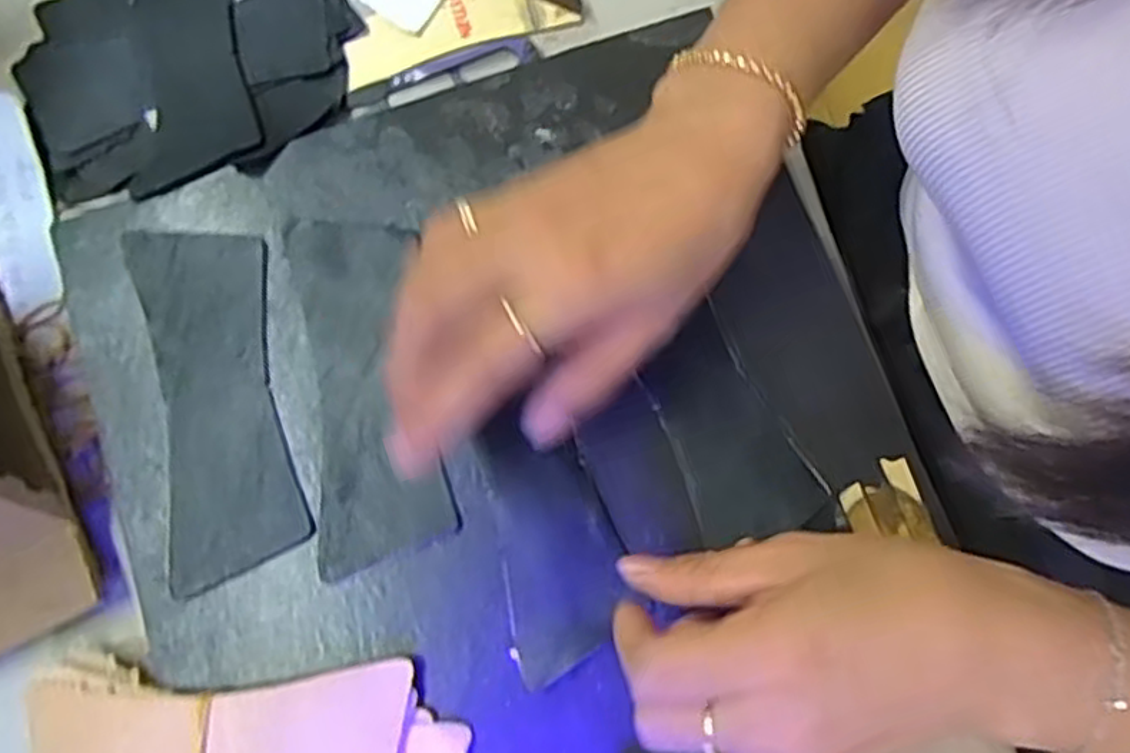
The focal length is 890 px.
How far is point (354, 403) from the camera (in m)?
0.356
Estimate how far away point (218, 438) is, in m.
0.351
